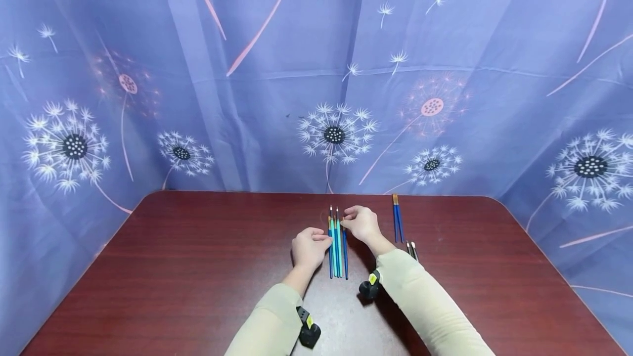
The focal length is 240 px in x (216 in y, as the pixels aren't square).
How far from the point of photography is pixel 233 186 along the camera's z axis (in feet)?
2.156

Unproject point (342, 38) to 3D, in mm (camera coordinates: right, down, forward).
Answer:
(47, -248, 378)

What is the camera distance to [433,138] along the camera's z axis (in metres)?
0.536

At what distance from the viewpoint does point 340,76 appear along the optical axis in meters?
0.427

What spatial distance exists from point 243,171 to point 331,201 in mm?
253

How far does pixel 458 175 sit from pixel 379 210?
0.234 meters

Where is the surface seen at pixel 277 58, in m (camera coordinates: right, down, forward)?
(-0.061, -0.230, 0.408)

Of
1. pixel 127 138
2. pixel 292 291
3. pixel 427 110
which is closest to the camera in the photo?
pixel 292 291

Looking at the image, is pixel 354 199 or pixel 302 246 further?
pixel 354 199

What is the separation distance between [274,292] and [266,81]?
41.3 centimetres

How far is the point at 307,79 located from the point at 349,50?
0.296ft

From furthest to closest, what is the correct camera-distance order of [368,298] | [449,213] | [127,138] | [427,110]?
[449,213], [127,138], [427,110], [368,298]

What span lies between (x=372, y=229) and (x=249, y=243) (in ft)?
0.924

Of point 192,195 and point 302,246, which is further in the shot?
point 192,195

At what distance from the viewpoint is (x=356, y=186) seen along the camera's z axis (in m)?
0.657

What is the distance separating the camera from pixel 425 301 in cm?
34.9

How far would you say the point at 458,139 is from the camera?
54.3 cm

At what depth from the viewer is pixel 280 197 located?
0.670 meters

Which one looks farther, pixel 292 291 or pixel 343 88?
pixel 343 88

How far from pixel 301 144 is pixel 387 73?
23.7 cm

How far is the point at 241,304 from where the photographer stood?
17.22 inches

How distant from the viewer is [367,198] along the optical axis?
0.684 metres

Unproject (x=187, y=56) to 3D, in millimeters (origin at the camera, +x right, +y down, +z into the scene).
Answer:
(-217, -232, 405)
